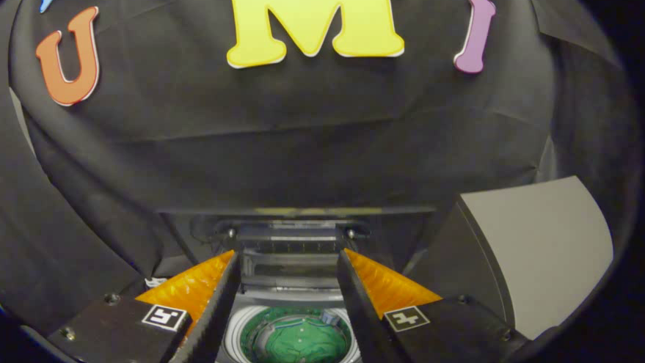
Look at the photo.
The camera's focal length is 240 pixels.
How do the spot at pixel <287, 231> and the spot at pixel <247, 63> compare, which is closer to the camera? The spot at pixel <287, 231>
What's the distance to the spot at pixel <357, 243> from the camera position in cm? Round it. Approximately 29 cm
how far is it the spot at pixel <175, 170> to the spot at pixel <351, 100>
I need it in cm. Round it. Approximately 51 cm
